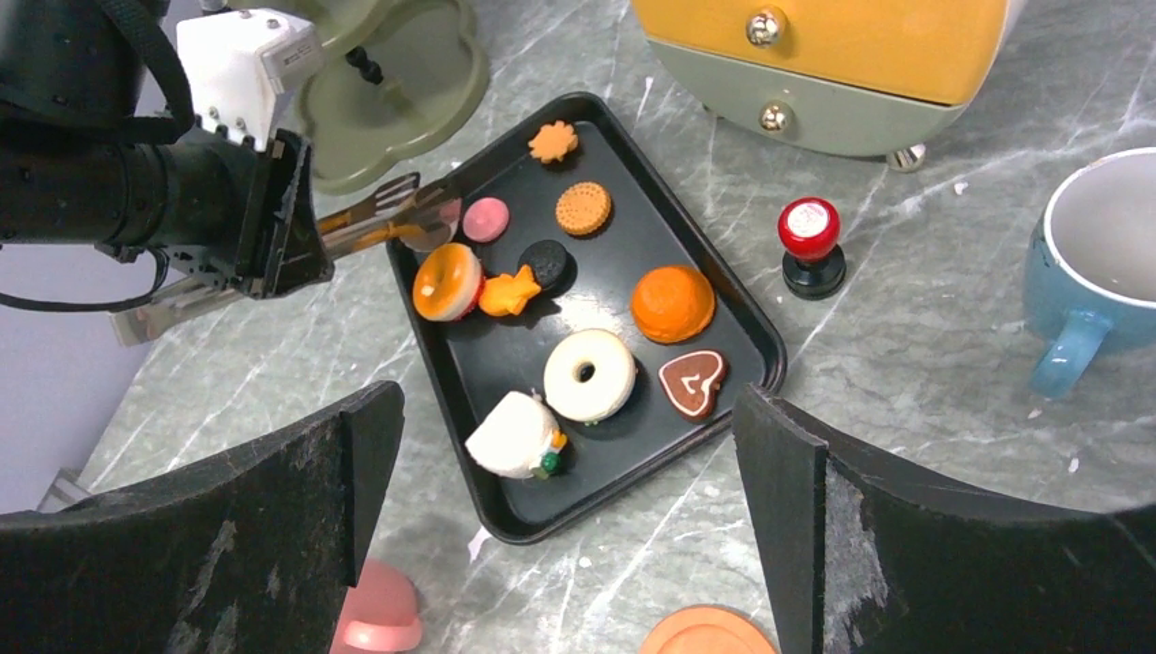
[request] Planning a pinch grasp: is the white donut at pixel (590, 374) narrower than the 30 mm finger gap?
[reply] Nope
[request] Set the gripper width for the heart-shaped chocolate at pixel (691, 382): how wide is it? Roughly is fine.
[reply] Roughly 44 mm
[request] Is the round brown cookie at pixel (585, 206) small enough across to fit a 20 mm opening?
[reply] Nope
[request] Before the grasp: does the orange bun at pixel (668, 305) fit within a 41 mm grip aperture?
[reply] Nope
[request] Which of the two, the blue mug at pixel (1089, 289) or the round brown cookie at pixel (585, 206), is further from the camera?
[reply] The round brown cookie
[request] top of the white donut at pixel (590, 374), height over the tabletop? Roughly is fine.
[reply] Roughly 28 mm
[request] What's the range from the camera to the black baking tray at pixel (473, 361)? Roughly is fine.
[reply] Roughly 496 mm
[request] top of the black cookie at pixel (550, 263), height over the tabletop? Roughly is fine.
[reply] Roughly 17 mm
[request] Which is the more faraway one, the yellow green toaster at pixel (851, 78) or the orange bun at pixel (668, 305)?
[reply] The orange bun
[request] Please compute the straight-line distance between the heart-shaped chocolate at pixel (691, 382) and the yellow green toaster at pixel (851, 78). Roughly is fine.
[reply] Roughly 212 mm
